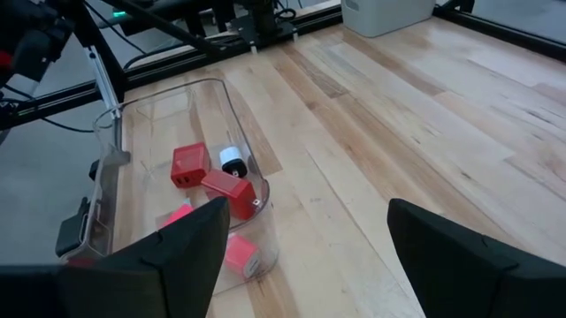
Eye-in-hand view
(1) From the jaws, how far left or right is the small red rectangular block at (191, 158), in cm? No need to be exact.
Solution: 14 centimetres to the left
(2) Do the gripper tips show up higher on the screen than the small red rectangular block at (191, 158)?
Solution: no
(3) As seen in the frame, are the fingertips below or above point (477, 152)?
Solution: below
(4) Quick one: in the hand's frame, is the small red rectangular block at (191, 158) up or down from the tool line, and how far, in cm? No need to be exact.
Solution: 8 centimetres down
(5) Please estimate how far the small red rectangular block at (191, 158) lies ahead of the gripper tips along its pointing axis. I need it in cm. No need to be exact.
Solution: ~27 centimetres
